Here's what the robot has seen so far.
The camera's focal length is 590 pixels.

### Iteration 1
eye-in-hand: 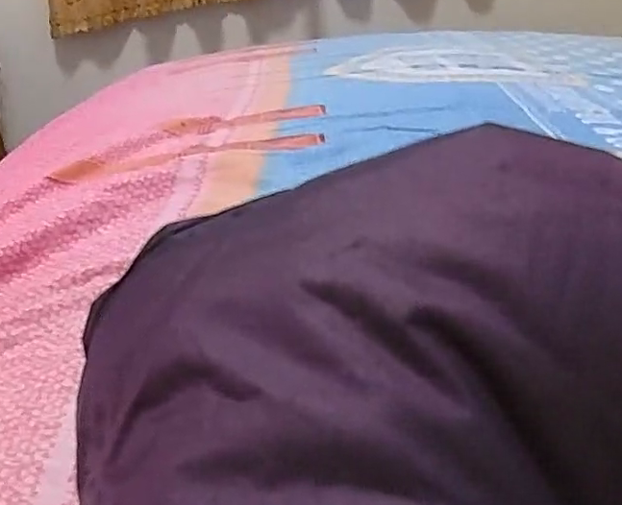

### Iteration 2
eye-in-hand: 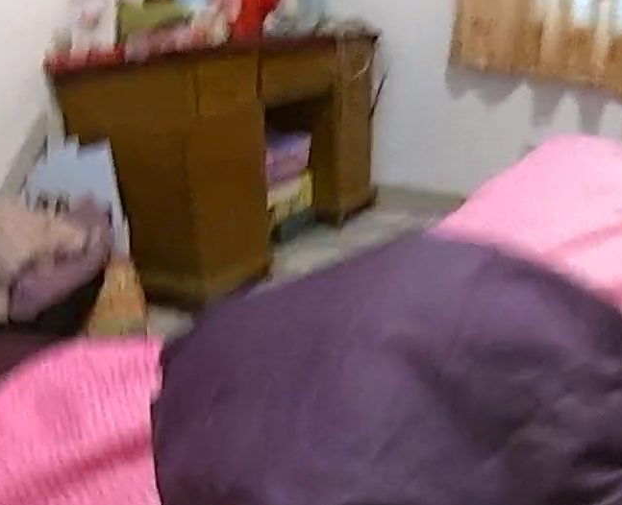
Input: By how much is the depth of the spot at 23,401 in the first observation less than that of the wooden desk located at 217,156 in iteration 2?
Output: 132.5 centimeters.
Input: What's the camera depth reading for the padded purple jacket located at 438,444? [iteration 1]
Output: 9.9 centimeters.
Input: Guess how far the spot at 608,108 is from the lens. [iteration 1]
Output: 60.8 centimeters.
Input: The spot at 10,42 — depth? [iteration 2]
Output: 147.4 centimeters.
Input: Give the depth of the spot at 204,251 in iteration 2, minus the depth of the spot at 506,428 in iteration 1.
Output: 146.8 centimeters.
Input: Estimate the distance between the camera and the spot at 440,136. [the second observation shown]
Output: 222.1 centimeters.
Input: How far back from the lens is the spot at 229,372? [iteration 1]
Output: 11.3 centimeters.
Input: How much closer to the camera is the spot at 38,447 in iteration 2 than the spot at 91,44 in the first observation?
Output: 161.1 centimeters.
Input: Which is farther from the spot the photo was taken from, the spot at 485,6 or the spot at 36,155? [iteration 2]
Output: The spot at 485,6.
